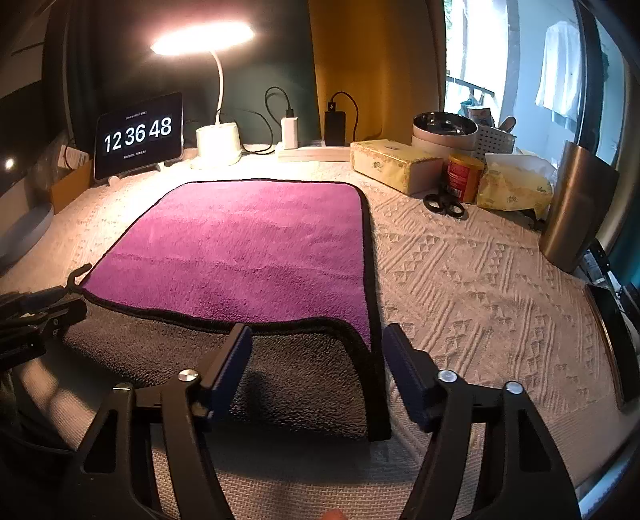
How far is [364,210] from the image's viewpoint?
277mm

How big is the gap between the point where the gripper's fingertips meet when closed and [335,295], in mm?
50

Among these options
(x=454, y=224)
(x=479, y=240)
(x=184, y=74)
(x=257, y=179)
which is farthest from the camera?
(x=184, y=74)

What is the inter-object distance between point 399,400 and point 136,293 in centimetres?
21.7

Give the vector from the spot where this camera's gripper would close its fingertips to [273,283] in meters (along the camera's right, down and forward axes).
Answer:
(-0.034, -0.020, 0.056)

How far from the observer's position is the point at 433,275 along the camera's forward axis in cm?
19.8

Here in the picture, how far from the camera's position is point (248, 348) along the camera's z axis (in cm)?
10.6

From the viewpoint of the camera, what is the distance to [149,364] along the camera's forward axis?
0.362ft

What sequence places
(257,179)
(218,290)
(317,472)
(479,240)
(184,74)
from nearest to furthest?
(317,472) → (218,290) → (479,240) → (257,179) → (184,74)

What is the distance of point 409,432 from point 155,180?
0.53m

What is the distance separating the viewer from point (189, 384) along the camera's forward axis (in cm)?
6.4

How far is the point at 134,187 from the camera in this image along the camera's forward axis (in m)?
0.37

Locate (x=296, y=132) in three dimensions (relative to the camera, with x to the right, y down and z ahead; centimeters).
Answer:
(-3.7, -23.5, 40.5)

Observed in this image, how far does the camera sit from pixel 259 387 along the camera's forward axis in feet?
0.36

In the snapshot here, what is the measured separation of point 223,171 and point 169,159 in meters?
0.17

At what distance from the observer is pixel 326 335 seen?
13.5 centimetres

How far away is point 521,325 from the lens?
0.15 metres

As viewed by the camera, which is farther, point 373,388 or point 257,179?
point 257,179

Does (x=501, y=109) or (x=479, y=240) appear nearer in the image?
(x=479, y=240)

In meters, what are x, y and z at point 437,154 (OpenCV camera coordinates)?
(0.188, -0.169, 0.329)

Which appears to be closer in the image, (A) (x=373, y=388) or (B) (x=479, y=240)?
(A) (x=373, y=388)

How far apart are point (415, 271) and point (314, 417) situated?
0.494 ft

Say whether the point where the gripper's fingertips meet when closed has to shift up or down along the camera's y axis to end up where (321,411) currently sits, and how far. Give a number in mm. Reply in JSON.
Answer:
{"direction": "down", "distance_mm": 34}

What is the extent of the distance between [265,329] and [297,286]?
46 millimetres

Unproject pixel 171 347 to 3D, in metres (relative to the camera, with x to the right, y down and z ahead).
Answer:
(-0.090, 0.053, 0.127)

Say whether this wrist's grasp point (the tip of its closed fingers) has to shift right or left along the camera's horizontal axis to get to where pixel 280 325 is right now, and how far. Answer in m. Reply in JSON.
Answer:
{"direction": "left", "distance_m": 0.024}

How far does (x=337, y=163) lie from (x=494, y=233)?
0.29 m
